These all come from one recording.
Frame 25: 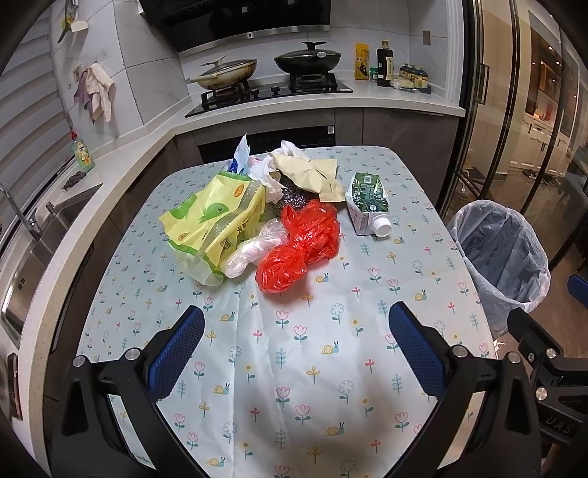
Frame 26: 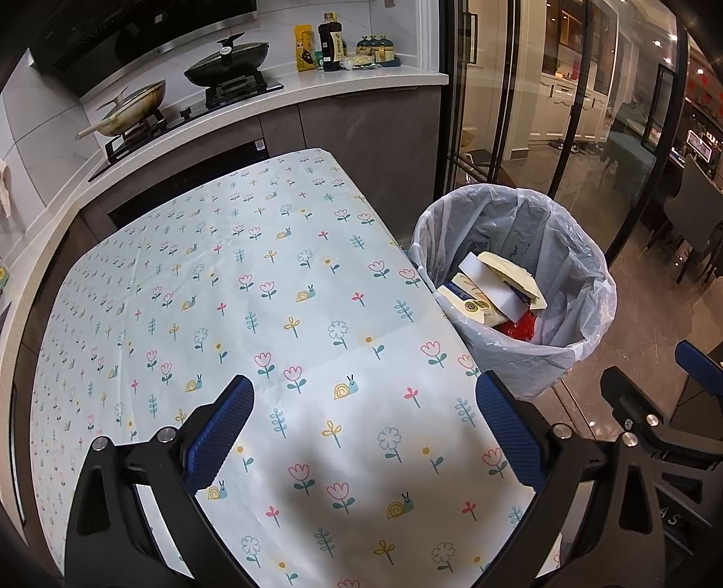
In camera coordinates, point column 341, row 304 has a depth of 25 centimetres.
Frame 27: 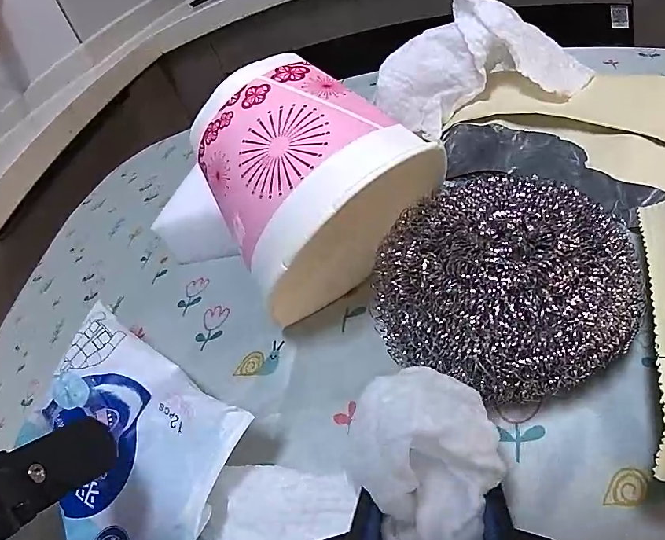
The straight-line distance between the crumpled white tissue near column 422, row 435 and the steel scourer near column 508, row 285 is 4 centimetres.
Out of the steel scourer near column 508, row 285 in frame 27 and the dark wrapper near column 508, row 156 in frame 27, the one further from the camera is the dark wrapper.
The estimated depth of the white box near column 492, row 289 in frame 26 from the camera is 33 centimetres.
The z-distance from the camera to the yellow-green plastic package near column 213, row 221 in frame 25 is 27 centimetres.
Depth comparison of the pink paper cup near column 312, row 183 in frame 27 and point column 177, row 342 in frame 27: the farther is point column 177, row 342 in frame 27.
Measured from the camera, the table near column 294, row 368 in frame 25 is 22 centimetres away.
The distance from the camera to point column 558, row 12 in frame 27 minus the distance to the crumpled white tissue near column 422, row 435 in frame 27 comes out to 45 centimetres.
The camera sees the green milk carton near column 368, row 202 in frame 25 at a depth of 33 centimetres.
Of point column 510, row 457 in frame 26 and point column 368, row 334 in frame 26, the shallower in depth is point column 510, row 457 in frame 26.
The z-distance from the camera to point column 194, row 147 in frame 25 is 86 centimetres.
